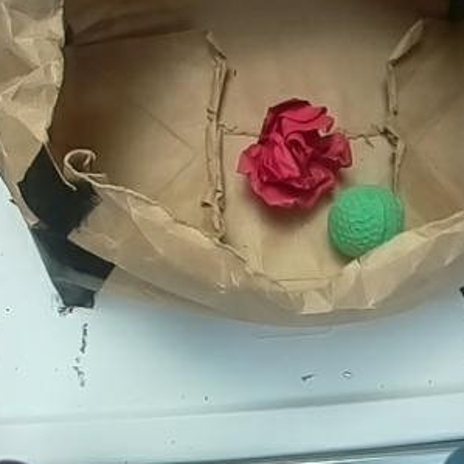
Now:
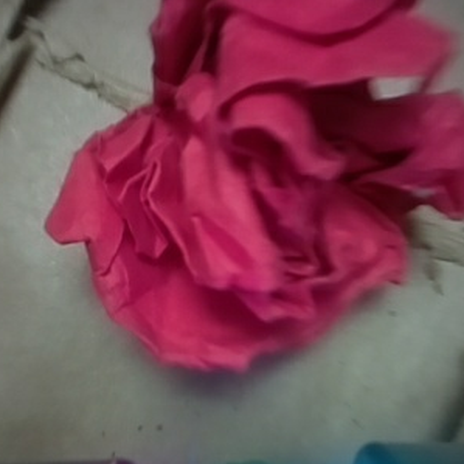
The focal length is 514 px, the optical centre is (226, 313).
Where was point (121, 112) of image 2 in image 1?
[255, 137]
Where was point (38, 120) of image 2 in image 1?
[233, 149]
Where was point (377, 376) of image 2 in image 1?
[365, 178]
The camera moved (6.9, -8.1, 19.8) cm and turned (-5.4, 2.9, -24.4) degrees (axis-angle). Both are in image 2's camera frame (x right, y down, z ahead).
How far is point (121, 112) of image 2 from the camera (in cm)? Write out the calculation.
Match in image 1: (255, 137)
Lens distortion: small
Corrected for the turn = (255, 137) rotated by (5.4, -2.9, 24.4) degrees = (313, 107)
Parallax in x = 313 − 121 = 192 px
Pixels from centre = 313 − 226 = 87 px
Depth = (focal length × move right − pixels from centre × move ahead) / parallax = (514 × 6.9 − 87 × 19.8) / 192 = (3546.6 − 1722.6) / 192 = 1824 / 192 = 9.5 cm
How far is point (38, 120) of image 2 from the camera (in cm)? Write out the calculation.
Match in image 1: (233, 149)
Lens distortion: too large to triangulate
Depth ≈ 9.3 cm
